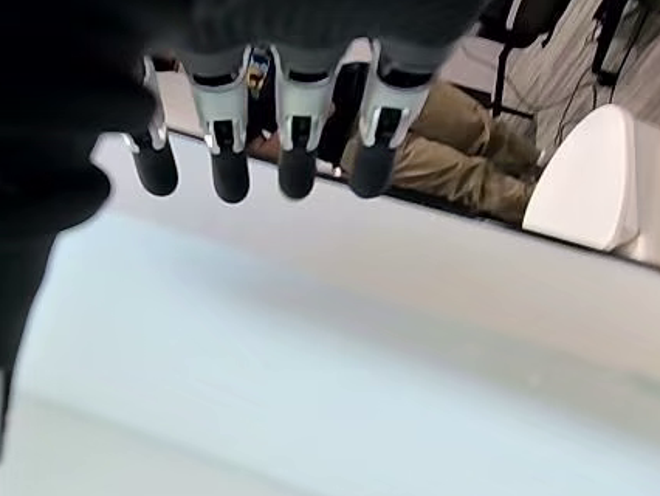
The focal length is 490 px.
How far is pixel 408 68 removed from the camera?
11.7cm

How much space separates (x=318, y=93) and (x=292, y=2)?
0.091m

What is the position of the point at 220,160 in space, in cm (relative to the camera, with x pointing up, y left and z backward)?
(3.3, 4.1, -18.0)

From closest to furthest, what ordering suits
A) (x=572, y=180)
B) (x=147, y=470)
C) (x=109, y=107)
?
1. (x=109, y=107)
2. (x=147, y=470)
3. (x=572, y=180)

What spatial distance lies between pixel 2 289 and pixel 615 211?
3.247ft

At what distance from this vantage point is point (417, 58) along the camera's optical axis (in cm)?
10.9

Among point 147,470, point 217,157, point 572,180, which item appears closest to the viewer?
point 217,157

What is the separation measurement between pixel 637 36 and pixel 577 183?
3.732 feet

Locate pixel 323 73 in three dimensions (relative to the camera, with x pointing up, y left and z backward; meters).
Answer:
(0.051, 0.003, -0.149)

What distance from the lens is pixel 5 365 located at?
67mm

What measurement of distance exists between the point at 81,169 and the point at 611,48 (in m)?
2.271

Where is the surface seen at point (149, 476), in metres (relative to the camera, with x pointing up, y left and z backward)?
(-0.353, 0.276, -0.706)

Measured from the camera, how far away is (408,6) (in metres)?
0.080

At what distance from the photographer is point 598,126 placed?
1.031 meters

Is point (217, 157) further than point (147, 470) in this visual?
No

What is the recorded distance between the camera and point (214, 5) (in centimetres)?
6.7

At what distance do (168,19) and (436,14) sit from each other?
0.142 feet

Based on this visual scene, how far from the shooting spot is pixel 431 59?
0.111 m

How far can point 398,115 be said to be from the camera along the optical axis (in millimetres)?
161

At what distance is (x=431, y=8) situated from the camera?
81 millimetres
